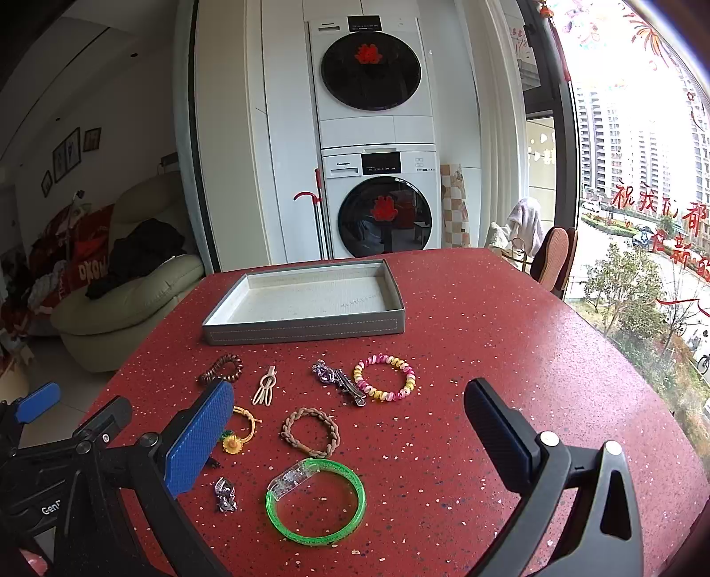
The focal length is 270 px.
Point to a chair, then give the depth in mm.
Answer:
[553,260], 718 mm

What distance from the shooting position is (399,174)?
126.7 centimetres

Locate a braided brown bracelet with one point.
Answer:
(310,432)

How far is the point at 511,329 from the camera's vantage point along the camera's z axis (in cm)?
33.9

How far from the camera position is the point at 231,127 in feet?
2.98

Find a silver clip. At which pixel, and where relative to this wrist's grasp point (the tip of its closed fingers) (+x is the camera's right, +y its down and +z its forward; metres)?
(339, 380), offset (-0.010, 0.047, 0.160)

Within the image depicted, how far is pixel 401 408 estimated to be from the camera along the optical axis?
0.824 ft

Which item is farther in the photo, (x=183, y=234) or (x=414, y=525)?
(x=183, y=234)

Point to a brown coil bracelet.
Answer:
(220, 369)

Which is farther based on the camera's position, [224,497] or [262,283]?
[262,283]

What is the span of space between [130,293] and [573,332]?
1.39 metres

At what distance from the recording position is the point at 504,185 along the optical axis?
1.04 m

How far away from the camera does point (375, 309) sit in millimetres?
421

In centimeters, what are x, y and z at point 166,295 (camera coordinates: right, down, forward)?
(-71.4, -3.0, 91.1)

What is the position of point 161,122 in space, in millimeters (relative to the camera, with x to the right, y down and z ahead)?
(-1524, -1484, 1469)

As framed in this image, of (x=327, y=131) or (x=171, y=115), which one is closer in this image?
(x=327, y=131)

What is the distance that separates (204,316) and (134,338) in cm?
83.8

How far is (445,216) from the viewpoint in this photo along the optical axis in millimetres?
1417

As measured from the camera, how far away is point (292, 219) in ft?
4.66

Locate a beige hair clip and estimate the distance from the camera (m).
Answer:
(266, 385), 0.292 m

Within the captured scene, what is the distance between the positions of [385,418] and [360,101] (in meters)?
1.39

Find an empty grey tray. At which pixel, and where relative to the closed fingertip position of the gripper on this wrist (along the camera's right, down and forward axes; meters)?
(306, 328), offset (-0.055, -0.003, 0.229)

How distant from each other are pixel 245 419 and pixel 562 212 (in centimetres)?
134.1
